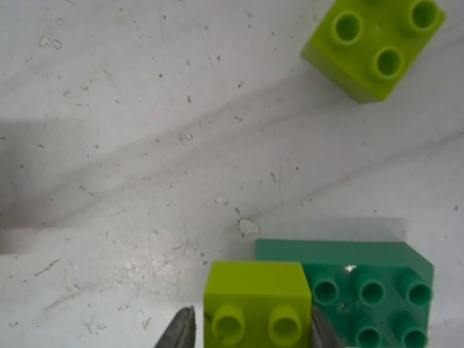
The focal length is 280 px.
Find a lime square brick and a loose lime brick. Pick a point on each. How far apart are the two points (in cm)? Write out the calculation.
Lime square brick: at (255, 329), depth ≈ 8.0 cm
Loose lime brick: at (373, 27), depth ≈ 8.8 cm
Gap in the image plane ≈ 9.2 cm
Depth gap = 8.8 - 8.0 = 0.8 cm
Distance = sqrt(gap in the image plane^2 + depth gap^2) = sqrt(9.2^2 + 0.8^2) = 9.2 cm
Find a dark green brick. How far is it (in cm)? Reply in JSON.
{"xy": [370, 294], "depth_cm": 9.7}
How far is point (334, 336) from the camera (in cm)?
7.7
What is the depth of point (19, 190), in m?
0.117
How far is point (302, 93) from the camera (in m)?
0.109
